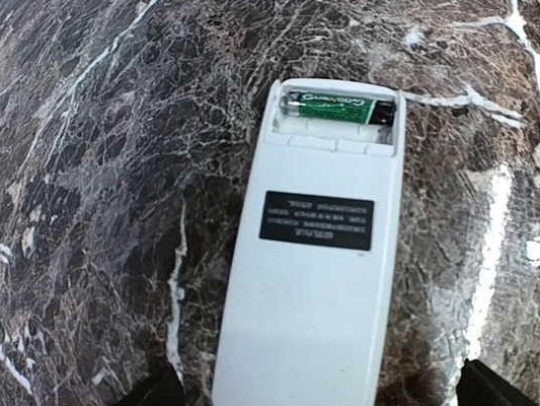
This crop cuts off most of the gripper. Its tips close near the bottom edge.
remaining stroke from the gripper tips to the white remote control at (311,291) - 24mm.
